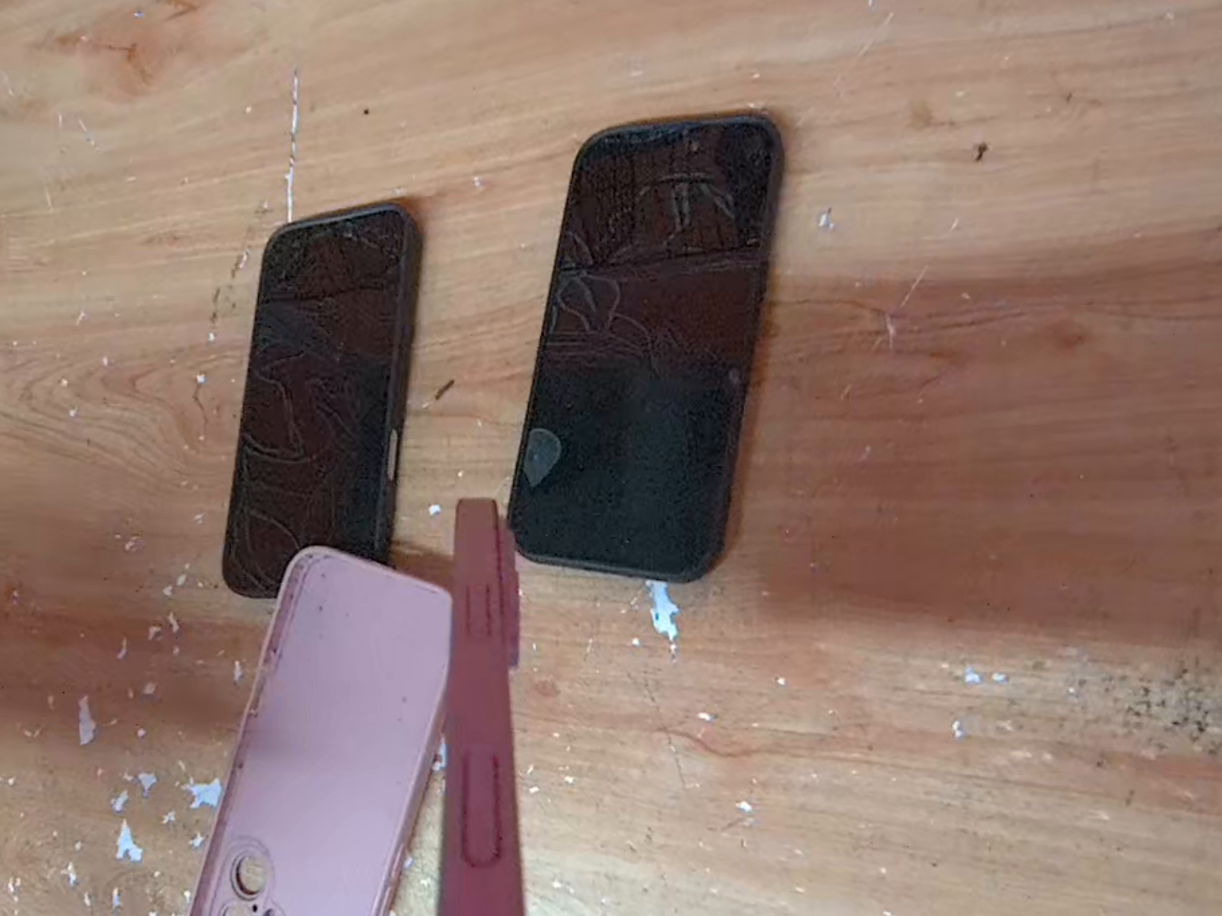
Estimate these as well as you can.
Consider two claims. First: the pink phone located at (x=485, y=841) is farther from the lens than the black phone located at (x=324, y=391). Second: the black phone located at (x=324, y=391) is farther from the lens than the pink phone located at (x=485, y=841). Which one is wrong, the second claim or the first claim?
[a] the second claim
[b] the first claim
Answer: b
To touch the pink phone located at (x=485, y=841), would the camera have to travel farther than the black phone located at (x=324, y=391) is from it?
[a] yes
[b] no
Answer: b
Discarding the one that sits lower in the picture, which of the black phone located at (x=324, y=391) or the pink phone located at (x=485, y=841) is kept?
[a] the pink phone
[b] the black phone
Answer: b
